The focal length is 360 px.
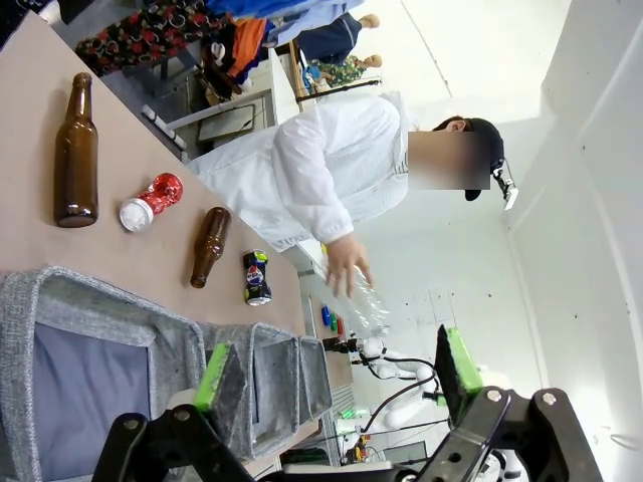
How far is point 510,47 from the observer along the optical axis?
11.648ft

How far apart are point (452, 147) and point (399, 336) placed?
322.7 centimetres

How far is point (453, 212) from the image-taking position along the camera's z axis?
3929 mm

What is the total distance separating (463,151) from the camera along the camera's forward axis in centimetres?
91.1

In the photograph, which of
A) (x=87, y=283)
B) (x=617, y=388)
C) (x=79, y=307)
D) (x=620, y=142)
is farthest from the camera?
(x=617, y=388)

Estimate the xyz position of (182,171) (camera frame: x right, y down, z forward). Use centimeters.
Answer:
(-26.3, -14.2, 64.6)

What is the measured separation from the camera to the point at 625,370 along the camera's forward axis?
5.712 feet

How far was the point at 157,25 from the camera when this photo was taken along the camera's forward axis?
1106mm

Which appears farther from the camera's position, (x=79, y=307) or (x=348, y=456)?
(x=348, y=456)

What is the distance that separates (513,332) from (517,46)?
3.362m

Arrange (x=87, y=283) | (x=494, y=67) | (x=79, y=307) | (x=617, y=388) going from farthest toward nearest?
(x=494, y=67) → (x=617, y=388) → (x=79, y=307) → (x=87, y=283)

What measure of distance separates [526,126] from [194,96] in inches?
101.20

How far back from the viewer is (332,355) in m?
2.418

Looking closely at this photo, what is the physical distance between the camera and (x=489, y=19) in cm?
362.9

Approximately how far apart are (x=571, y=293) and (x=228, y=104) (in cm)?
295.3

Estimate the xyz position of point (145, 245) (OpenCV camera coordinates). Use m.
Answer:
(-0.258, -0.001, 0.493)

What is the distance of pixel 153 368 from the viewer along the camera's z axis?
0.435 meters

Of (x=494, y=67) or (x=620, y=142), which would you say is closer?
(x=620, y=142)

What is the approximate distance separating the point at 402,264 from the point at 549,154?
2.149m

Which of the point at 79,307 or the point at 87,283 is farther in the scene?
the point at 79,307

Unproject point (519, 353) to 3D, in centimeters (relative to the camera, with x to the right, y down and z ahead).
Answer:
(207.2, 112.2, 331.2)

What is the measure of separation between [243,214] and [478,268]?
348.4cm

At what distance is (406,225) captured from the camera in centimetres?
419.0
